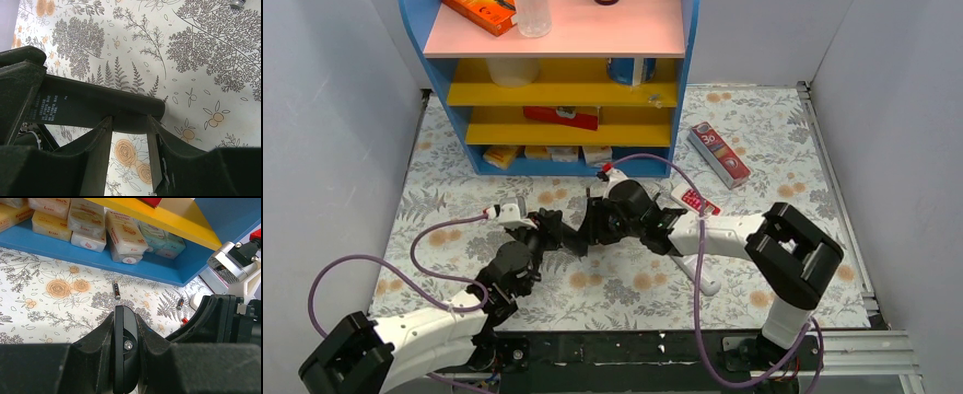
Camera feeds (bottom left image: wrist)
The distance between the lens and the flowered worktop at x=40, y=304 is 25.0 cm.
The camera sees the surface at x=29, y=241 at a depth of 28.9 cm.
The picture puts the surface at x=77, y=256 at a depth of 32.1 cm.
The 3D distance between the flowered worktop at x=40, y=304 and the surface at x=80, y=367 comes to 24.2 cm.
The range from the camera to the surface at x=80, y=367 is 4.1 cm.
The estimated depth of the surface at x=105, y=363 from the camera is 6.0 cm.
The range from the camera to the surface at x=175, y=238 is 43.1 cm.
Of the surface at x=242, y=221 and the surface at x=237, y=291, the one with the larger depth is the surface at x=242, y=221.
